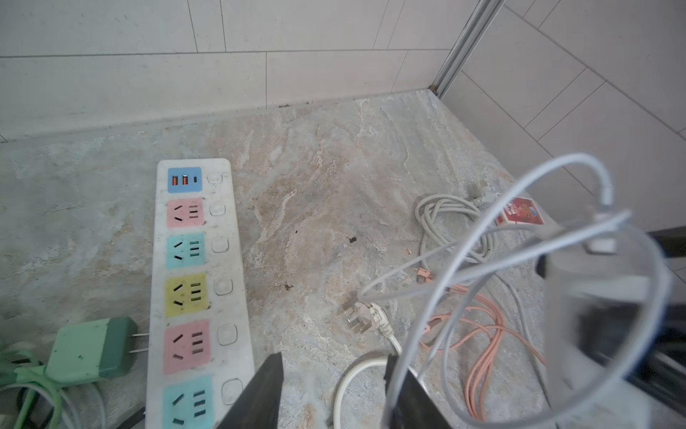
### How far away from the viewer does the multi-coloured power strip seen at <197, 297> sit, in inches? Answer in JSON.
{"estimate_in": 8.7}

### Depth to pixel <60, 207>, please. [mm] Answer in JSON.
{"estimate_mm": 258}

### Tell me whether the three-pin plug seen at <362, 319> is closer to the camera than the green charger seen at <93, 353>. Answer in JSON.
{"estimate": false}

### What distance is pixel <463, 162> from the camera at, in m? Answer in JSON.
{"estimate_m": 0.484}

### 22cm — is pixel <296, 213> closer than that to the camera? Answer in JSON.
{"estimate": false}

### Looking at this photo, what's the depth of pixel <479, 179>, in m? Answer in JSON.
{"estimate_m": 0.469}

